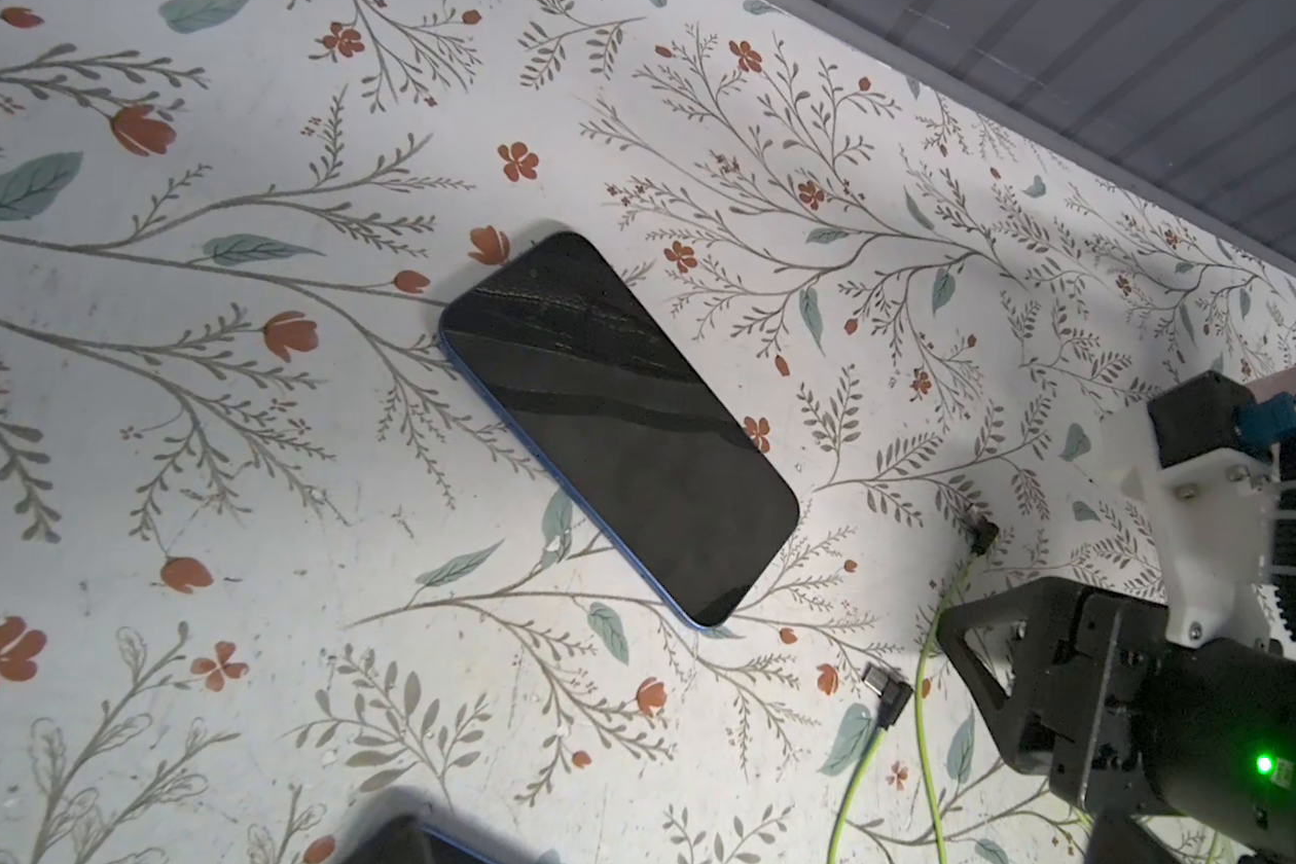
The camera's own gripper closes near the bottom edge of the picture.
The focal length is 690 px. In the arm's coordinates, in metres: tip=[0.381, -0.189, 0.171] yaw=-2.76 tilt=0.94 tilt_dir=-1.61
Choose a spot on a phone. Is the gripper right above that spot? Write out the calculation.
Phone: at (550, 335)
Going straight down, the gripper lands at: (514, 781)
Offset right in the picture ≈ -0.006 m, after correcting for the viewing angle (in raw pixels, the point is right of the landing spot)
Offset up in the picture ≈ 0.144 m
Picture right, in the arm's axes = (cos(yaw), sin(yaw)) = (cos(-2.76), sin(-2.76)) = (-0.928, -0.372)
Picture up, in the arm's axes = (-sin(yaw), cos(yaw)) = (0.372, -0.928)
Move = offset right × picture right + offset up × picture up = -0.006 × (-0.928, -0.372) + 0.144 × (0.372, -0.928) = (0.059, -0.131) m
Target = tip + move = (0.381, -0.189) + (0.059, -0.131) = (0.440, -0.320) m
Distance to move = √(0.059² + (-0.131)²) = 0.144 m
Lined up (within 0.02 m)? 0.144 ≥ 0.02, so no
